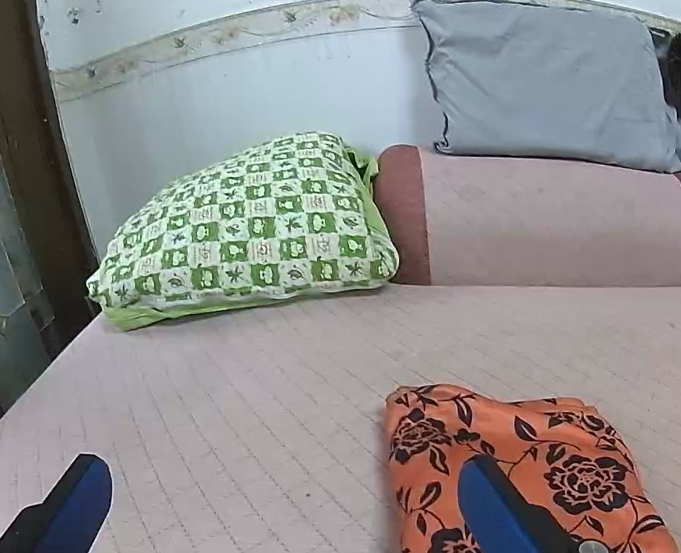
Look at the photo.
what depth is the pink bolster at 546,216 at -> From where the picture was taken, the pink bolster at 546,216 is about 0.783 m away.
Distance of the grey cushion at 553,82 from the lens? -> The distance from the camera to the grey cushion at 553,82 is 0.817 m.
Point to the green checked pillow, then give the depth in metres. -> 255,220, 0.719 m
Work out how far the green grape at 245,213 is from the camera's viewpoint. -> I can't answer that: there isn't a green grape in the photo.
